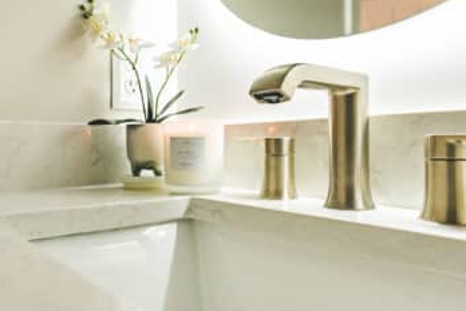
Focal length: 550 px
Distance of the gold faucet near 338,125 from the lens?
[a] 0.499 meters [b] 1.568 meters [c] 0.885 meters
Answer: [a]
